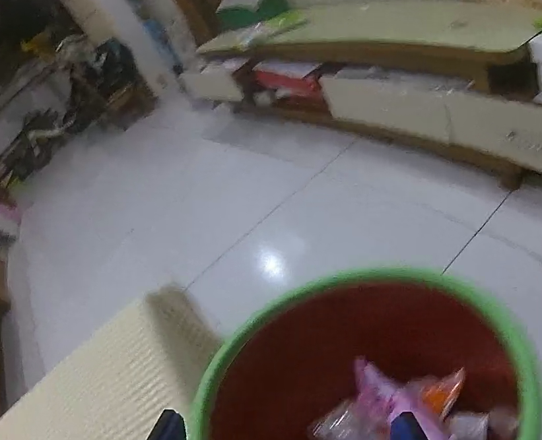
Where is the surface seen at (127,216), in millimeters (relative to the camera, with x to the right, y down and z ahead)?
(-643, -36, 1768)

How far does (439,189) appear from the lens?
1.056 metres

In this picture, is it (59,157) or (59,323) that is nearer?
(59,323)

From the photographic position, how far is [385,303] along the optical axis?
32.7 cm

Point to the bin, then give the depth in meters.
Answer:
[529, 390], 0.186 meters

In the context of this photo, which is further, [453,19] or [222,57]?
[222,57]

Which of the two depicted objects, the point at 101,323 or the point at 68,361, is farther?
the point at 101,323

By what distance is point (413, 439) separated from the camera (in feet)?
0.293

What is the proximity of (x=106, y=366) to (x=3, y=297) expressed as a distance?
71.28 inches

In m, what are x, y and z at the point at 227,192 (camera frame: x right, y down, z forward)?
(-0.160, -0.105, 1.503)

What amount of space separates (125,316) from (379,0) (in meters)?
1.400

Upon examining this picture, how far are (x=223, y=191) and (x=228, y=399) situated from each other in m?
1.256

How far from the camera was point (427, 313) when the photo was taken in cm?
30.9

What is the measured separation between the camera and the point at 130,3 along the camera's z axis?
2662mm

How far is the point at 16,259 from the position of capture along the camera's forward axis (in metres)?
2.224

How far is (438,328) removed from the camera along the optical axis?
0.309 meters

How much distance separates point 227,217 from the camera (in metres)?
1.378

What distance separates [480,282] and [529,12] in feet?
2.487
